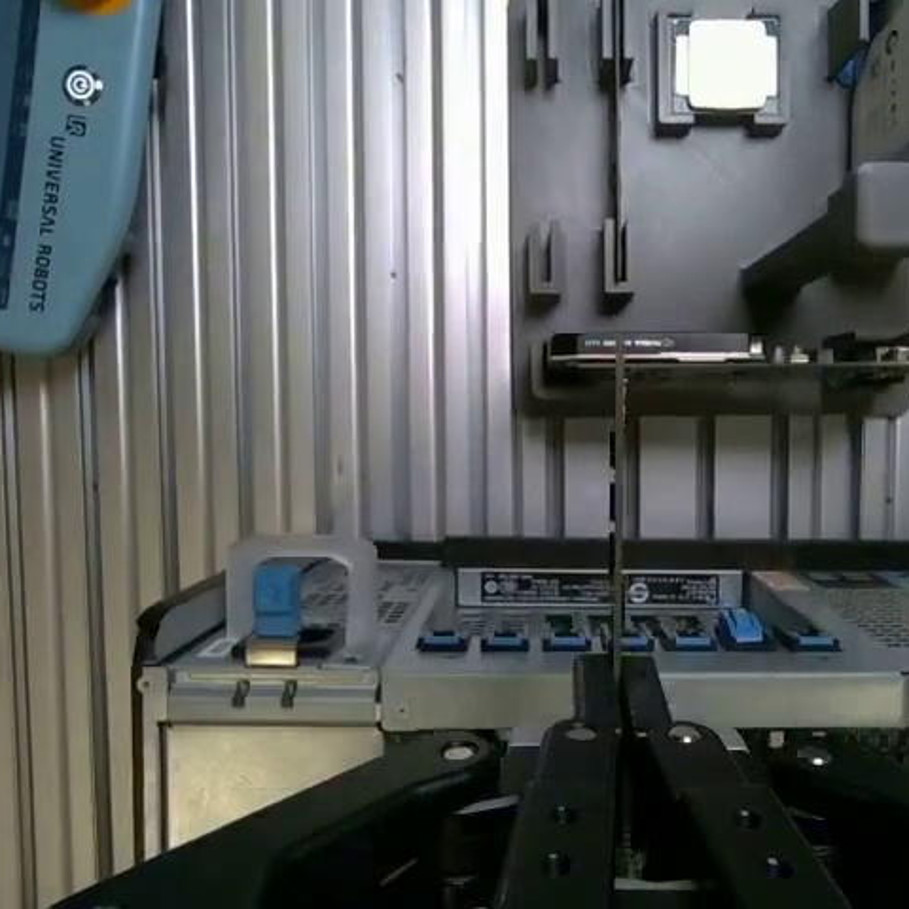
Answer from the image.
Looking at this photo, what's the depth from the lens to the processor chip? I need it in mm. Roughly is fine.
359

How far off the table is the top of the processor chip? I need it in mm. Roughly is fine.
22

